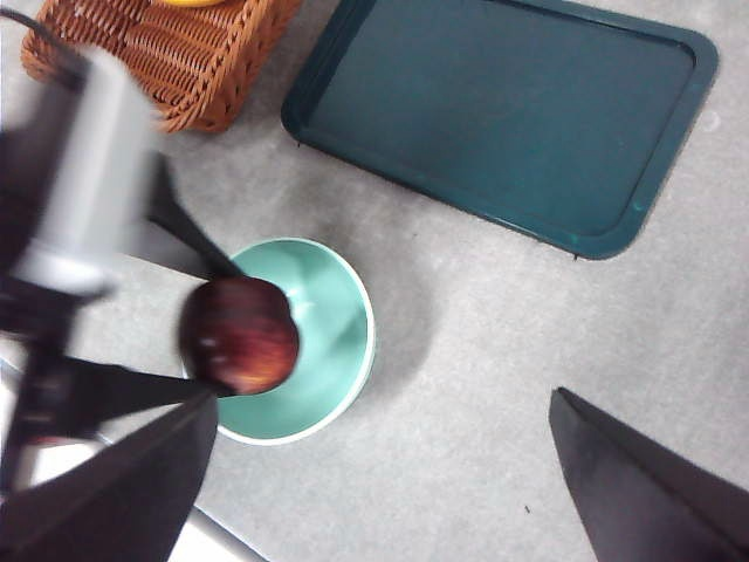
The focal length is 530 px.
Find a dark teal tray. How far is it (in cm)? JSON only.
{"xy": [503, 111], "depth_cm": 36.2}
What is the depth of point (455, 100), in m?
0.374
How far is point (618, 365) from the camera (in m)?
0.307
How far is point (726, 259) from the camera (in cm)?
30.7
